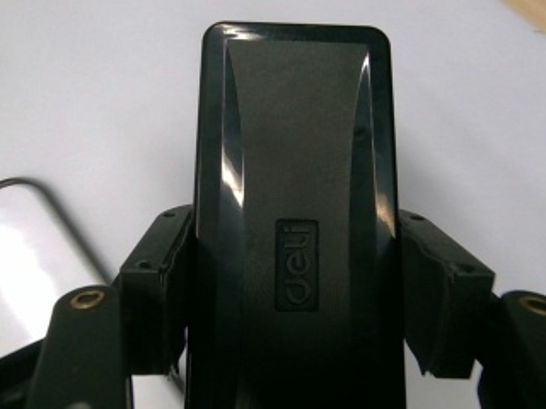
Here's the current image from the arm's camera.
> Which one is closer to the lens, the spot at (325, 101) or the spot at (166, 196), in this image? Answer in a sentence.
In the comparison between the spot at (325, 101) and the spot at (166, 196), the closer to the camera is the spot at (325, 101).
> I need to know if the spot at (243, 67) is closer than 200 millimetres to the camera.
yes
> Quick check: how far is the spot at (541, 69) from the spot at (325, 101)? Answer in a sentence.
distance from the spot at (541, 69) to the spot at (325, 101) is roughly 175 millimetres
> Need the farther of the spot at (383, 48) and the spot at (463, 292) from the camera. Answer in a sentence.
Of the pair the spot at (383, 48) and the spot at (463, 292), the one farther out is the spot at (383, 48).
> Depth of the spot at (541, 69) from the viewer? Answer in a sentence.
The image puts the spot at (541, 69) at a depth of 196 millimetres.
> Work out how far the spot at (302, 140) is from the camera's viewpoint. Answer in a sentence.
The spot at (302, 140) lies at roughly 81 millimetres from the camera.
